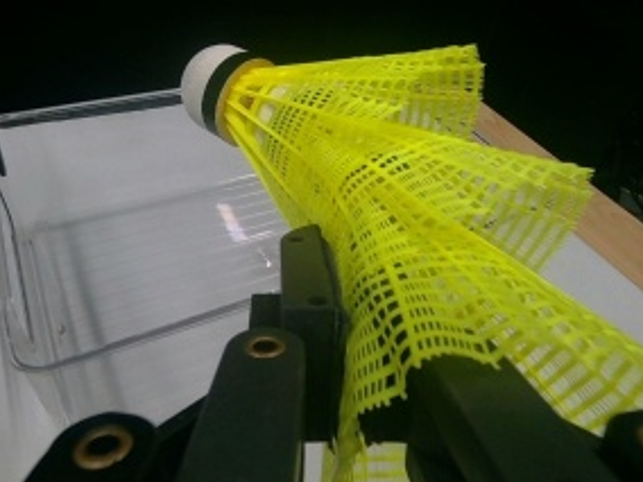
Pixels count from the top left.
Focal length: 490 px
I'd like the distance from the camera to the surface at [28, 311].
23.9cm.

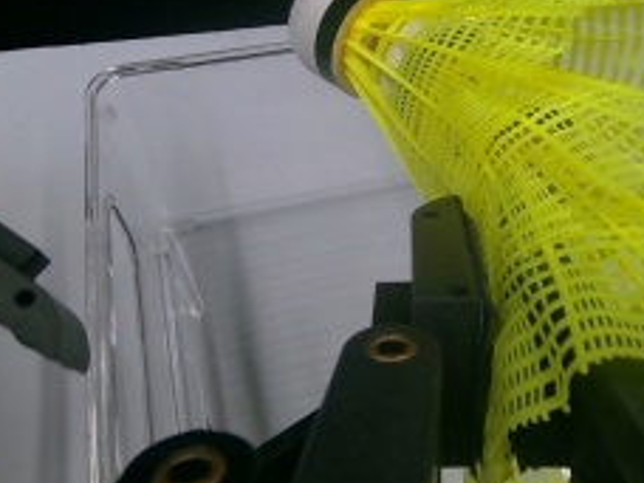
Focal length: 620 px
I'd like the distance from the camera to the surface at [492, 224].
8.8cm.

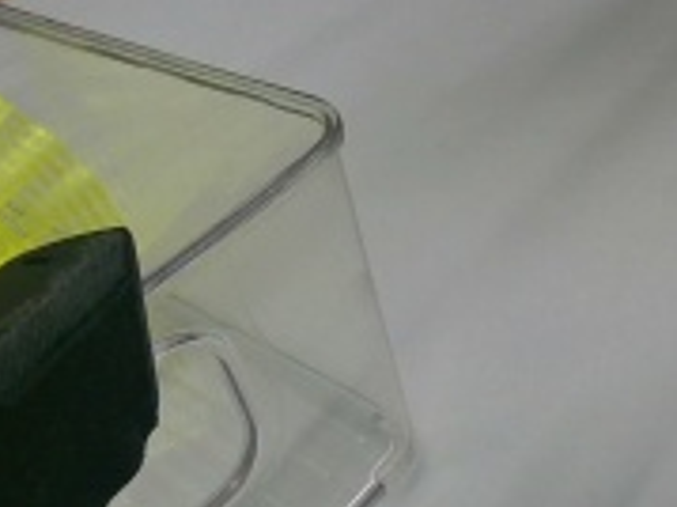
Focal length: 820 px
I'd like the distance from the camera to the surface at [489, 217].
22.7cm.

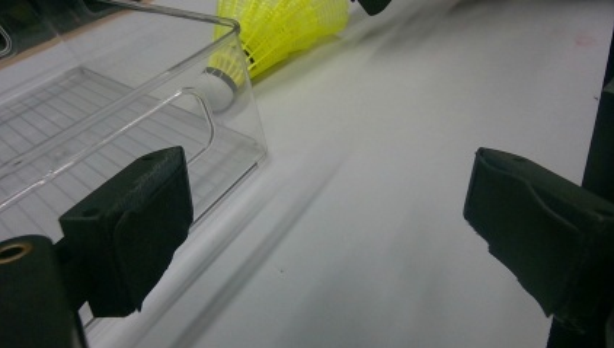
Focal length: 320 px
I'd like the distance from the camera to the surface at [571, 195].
6.4cm.

